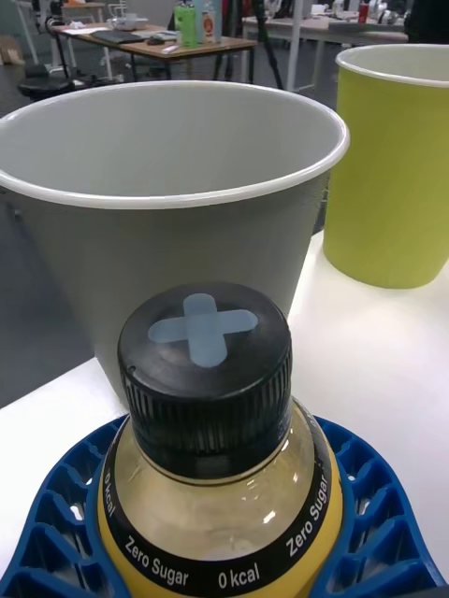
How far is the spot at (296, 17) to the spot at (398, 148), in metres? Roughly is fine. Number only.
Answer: 2.72
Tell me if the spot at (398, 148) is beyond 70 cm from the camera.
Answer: no
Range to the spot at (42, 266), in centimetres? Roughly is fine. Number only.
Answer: 179
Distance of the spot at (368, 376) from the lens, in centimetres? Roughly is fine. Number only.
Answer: 36
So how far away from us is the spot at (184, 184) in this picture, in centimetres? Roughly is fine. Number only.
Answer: 34
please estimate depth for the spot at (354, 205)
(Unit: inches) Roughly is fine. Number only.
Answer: 16
